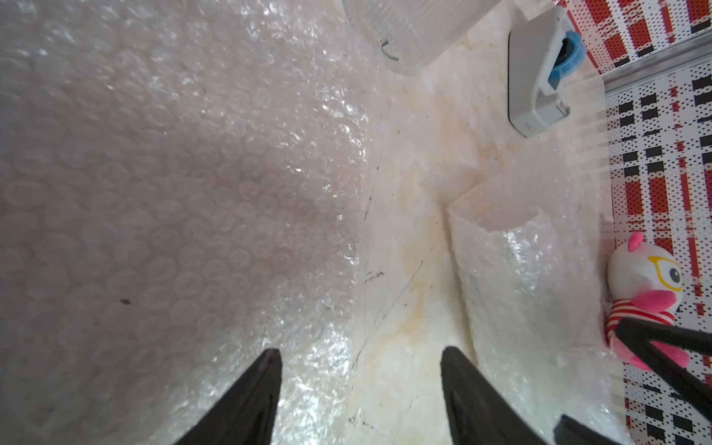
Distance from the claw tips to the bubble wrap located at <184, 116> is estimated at one hundred twenty millimetres.
